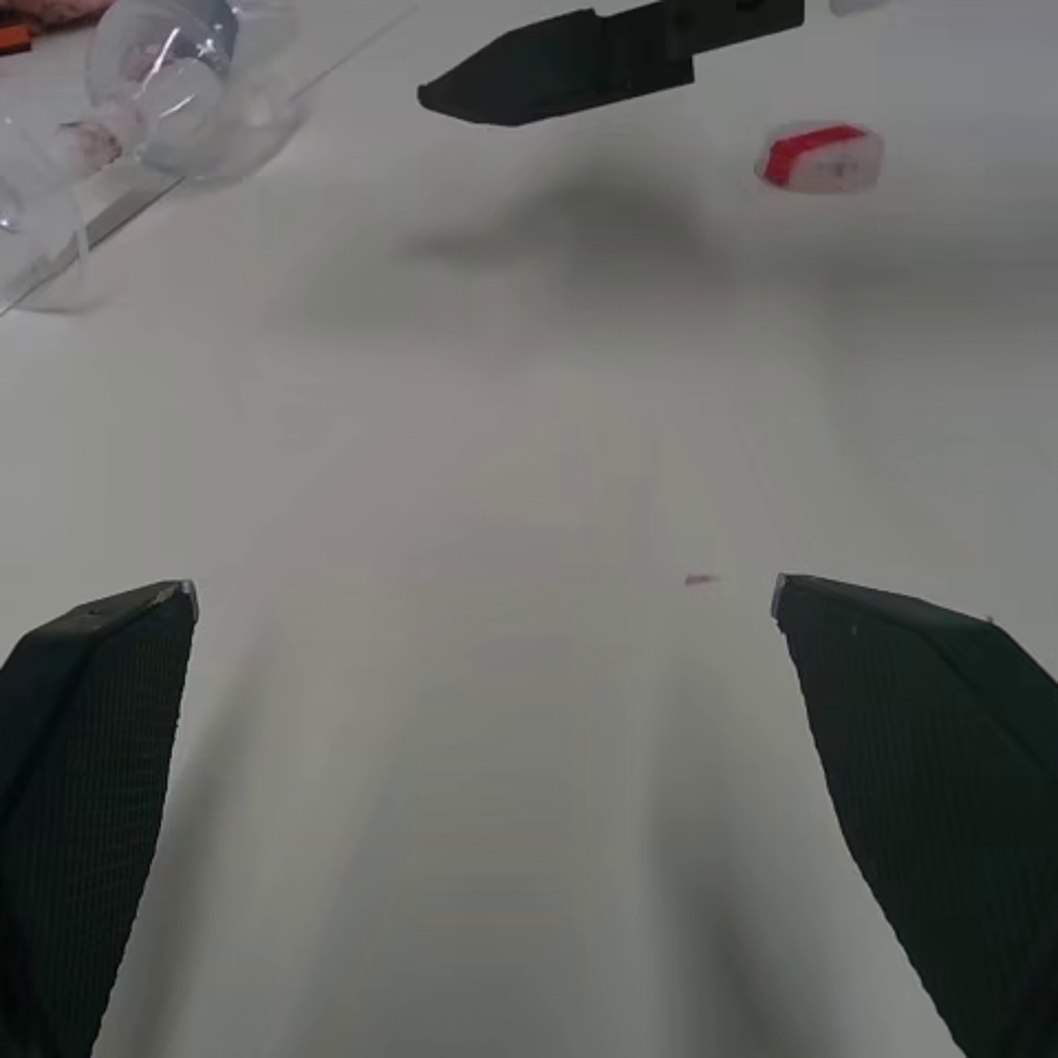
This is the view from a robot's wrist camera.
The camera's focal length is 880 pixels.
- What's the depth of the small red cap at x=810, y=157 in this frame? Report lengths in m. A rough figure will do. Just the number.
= 0.30
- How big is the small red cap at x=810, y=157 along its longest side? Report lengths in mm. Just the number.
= 42
